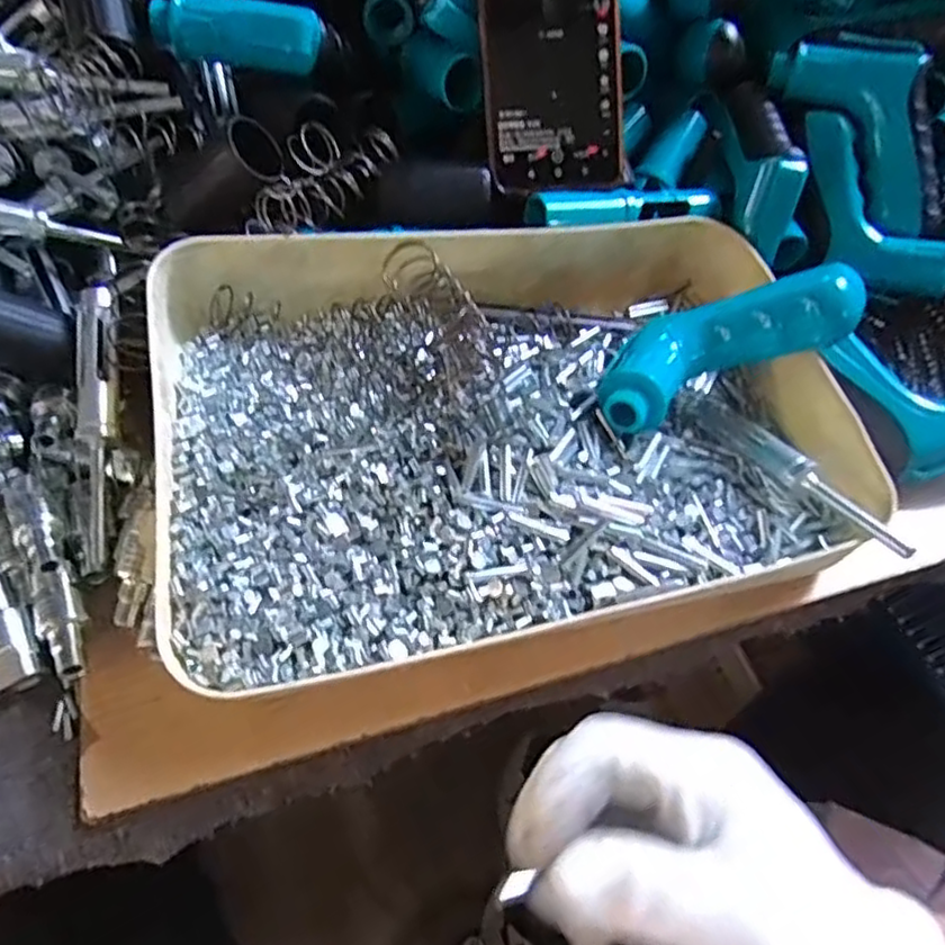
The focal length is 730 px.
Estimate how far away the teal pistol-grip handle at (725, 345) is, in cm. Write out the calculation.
Edges: (597, 401), (859, 275)
True size ≈ 14.2 cm
Size in the image = √((859 - 597)² + (401 - 275)²) = 291 px
Distance from the camera = focal length · true size / size in the image = 730 · 14.2 / 291 = 35.6 cm
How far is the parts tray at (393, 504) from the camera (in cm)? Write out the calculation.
Edges: (156, 541), (837, 522)
True size ≈ 33.7 cm
Size in the image = √((837 - 156)² + (541 - 522)²) = 681 px
Distance from the camera = focal length · true size / size in the image = 730 · 33.7 / 681 = 36.1 cm
